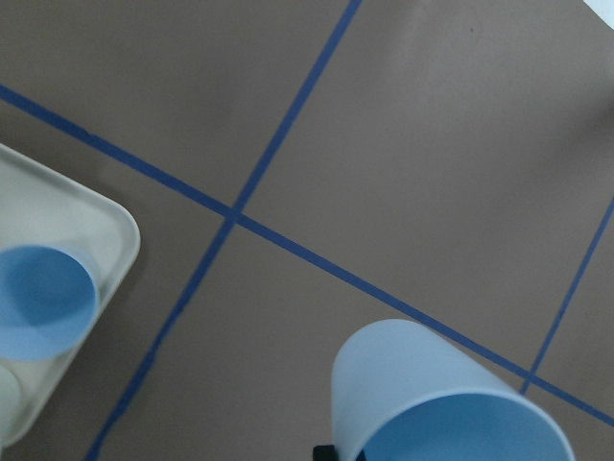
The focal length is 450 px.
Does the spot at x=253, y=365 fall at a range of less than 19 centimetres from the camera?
no

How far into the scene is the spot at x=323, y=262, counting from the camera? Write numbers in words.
forty-two centimetres

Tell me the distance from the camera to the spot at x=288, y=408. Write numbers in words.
forty-four centimetres

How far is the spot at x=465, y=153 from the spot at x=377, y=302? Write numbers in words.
eighteen centimetres

